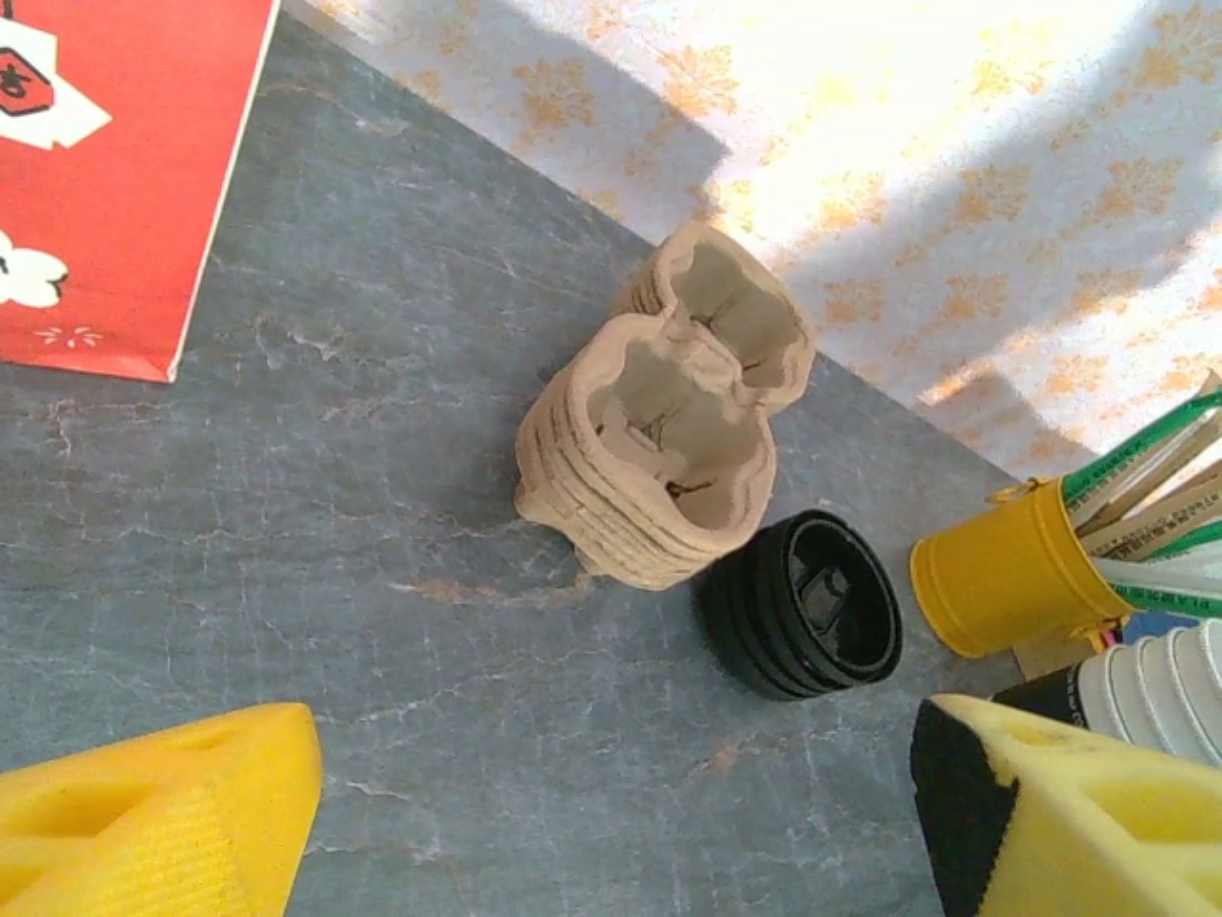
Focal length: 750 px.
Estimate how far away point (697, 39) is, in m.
0.459
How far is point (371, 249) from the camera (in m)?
0.391
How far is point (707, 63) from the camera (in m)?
0.470
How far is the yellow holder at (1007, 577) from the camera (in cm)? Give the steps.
Actual size ≈ 11.4 cm
Opposite edges: (932, 630), (1080, 545)
Apparent size = √((1080 − 932)² + (630 − 545)²) = 171 px
Depth = focal length × actual size / apparent size = 750 × 11.4 / 171 = 50.0 cm
